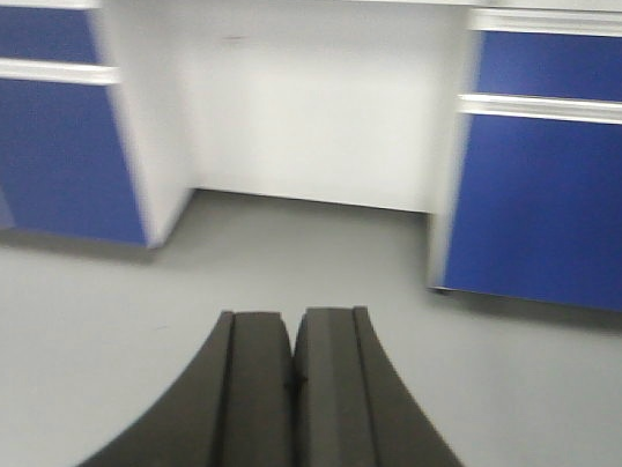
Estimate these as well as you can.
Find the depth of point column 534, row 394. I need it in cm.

Roughly 109.3 cm.

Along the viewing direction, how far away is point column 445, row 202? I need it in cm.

I'd say 112.2 cm.

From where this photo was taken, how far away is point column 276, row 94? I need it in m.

Roughly 1.379 m.

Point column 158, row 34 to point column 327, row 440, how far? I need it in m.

They're about 1.293 m apart.

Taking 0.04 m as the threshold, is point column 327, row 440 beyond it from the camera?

yep

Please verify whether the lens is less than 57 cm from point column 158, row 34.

nope

